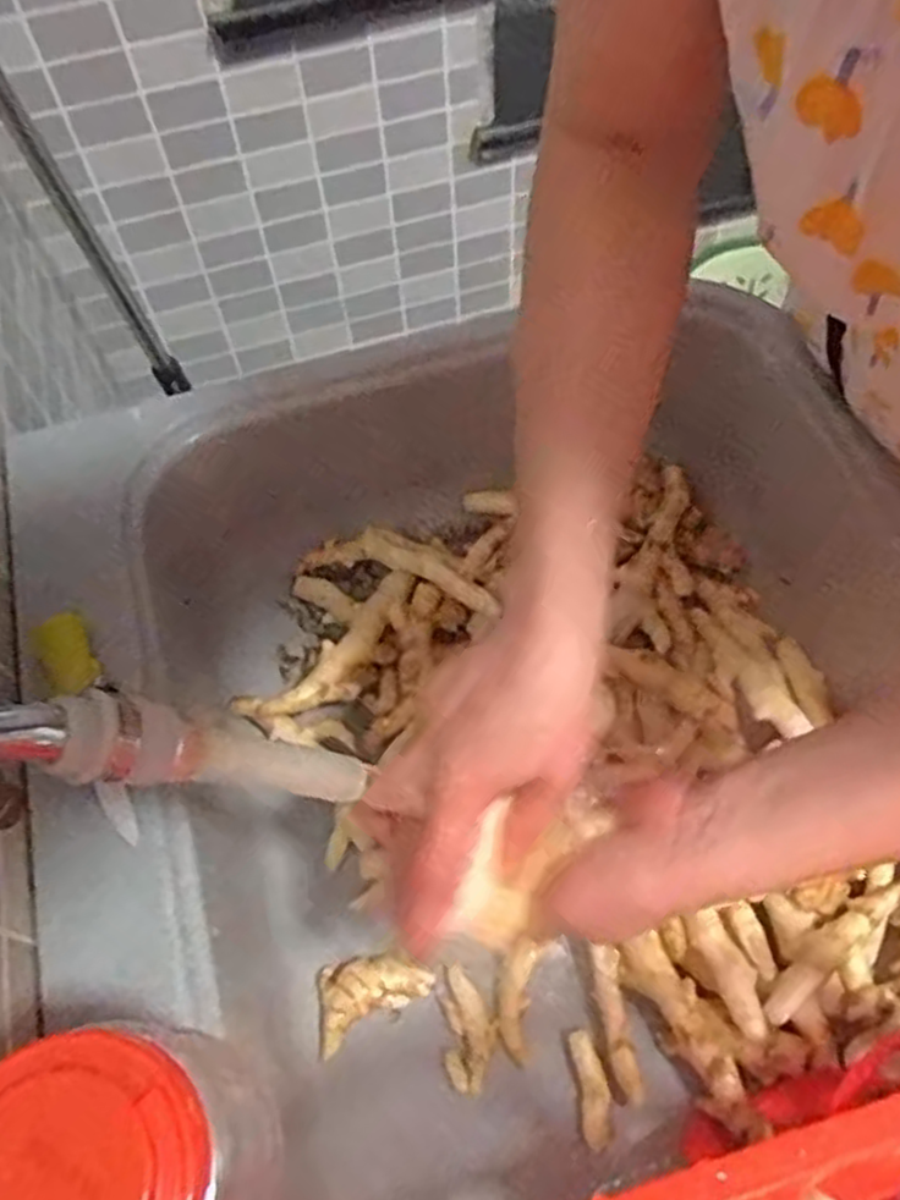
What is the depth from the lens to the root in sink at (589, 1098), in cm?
52.0
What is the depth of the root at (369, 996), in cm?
54.7
